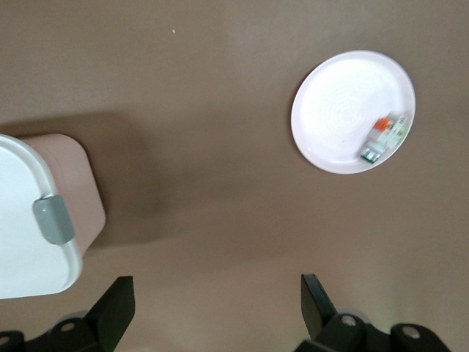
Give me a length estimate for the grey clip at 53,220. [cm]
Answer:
6.7 cm
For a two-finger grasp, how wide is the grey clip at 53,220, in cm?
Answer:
3.7 cm
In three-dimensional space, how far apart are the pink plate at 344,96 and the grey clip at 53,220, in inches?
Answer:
17.6 in
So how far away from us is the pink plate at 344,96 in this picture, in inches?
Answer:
17.2 in
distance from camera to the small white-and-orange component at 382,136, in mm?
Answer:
422 mm
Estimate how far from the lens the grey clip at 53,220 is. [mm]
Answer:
359 mm
